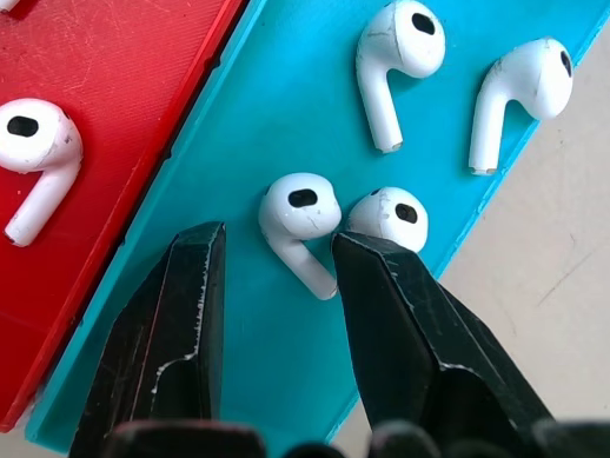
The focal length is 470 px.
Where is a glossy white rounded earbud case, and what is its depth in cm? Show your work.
Position in the image: (33, 137)
Opposite edges: (24, 99), (49, 216)
Apparent size = √((49 - 24)² + (216 - 99)²) = 120 px
Real size ≈ 2.4 cm
Depth = focal length × real size / apparent size = 470 × 2.4 / 120 = 9.4 cm
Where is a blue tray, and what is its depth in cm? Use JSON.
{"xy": [276, 113], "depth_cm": 10.2}
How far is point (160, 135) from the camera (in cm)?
8.8
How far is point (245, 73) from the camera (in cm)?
9.9
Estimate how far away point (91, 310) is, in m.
0.081
